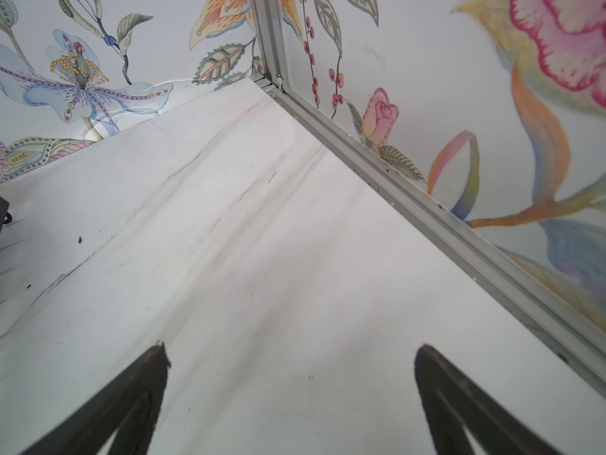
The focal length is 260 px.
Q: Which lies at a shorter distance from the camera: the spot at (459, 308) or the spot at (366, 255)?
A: the spot at (459, 308)
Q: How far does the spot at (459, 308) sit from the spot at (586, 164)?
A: approximately 11.3 cm
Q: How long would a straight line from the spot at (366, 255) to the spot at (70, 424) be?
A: approximately 18.1 cm
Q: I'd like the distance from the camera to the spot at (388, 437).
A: approximately 14.4 cm
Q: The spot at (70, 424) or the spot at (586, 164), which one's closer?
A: the spot at (70, 424)
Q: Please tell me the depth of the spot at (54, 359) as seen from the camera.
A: approximately 18.2 cm
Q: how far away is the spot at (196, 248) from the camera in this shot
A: approximately 22.5 cm
